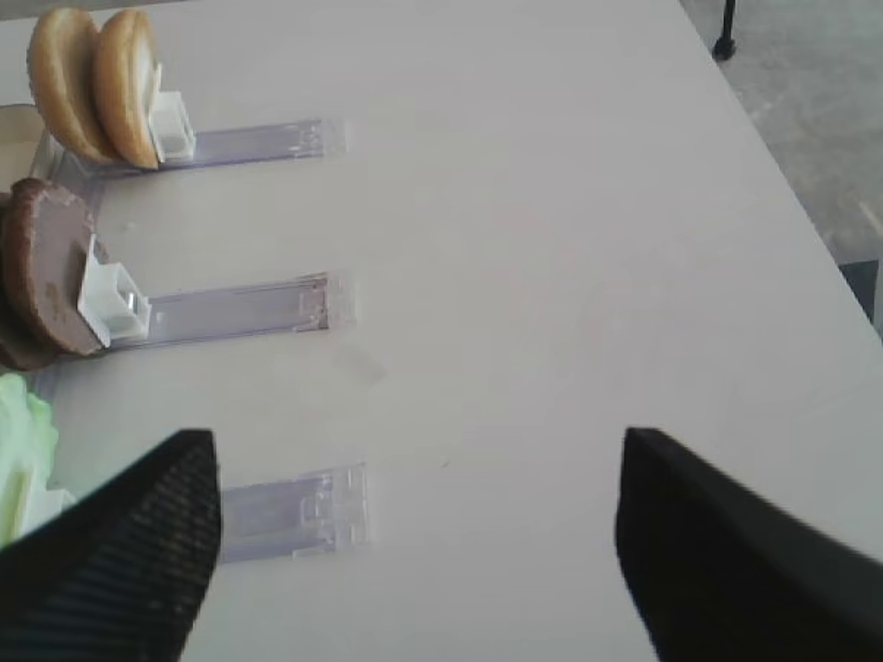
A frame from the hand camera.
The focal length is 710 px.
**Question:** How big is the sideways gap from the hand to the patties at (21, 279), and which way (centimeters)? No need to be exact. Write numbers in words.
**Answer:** Eighteen centimetres left

